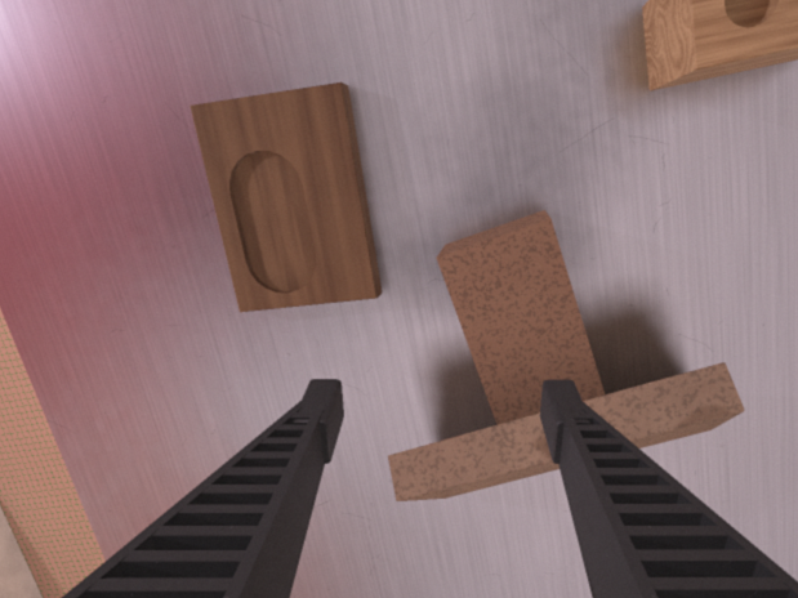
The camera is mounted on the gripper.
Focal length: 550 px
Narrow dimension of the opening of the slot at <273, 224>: 3.5 cm
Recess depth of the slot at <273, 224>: 0.4 cm
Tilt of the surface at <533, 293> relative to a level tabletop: 0°
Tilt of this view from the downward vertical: 18°
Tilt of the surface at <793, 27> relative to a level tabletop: 0°
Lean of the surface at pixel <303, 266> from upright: 90°
